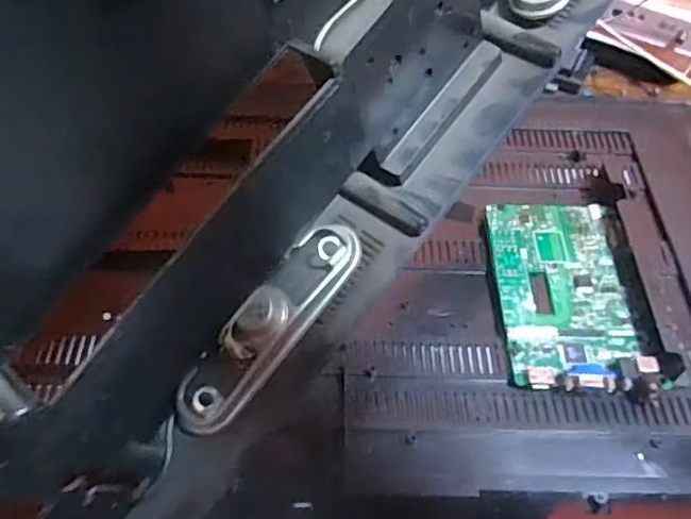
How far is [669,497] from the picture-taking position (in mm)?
369

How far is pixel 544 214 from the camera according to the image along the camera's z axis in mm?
480

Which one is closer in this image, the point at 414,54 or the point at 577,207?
the point at 414,54

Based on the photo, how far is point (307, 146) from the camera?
287 mm

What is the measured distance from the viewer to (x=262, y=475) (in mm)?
359

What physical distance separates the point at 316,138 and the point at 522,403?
215 mm

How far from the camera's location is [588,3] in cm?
38.2

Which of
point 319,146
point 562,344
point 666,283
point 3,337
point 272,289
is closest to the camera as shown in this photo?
point 3,337

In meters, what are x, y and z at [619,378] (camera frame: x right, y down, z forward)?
(0.163, 0.071, 0.389)

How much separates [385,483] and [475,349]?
10.5 cm

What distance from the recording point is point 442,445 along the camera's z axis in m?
0.38

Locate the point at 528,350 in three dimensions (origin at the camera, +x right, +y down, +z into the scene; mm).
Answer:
(115, 57, 408)

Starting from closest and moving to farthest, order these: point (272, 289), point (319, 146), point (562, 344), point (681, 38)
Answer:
1. point (319, 146)
2. point (272, 289)
3. point (562, 344)
4. point (681, 38)

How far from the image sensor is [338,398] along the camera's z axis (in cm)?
38.4

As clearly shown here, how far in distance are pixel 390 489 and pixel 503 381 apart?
0.325 ft

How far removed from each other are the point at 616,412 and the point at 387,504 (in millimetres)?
151

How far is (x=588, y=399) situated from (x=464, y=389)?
0.08 meters

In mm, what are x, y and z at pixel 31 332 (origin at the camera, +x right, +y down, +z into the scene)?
(-118, 27, 245)

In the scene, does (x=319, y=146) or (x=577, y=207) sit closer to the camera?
(x=319, y=146)

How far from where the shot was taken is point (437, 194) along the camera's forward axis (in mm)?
357

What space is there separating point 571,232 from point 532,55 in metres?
0.15

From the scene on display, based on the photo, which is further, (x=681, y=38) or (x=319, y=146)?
(x=681, y=38)

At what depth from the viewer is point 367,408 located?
383 millimetres
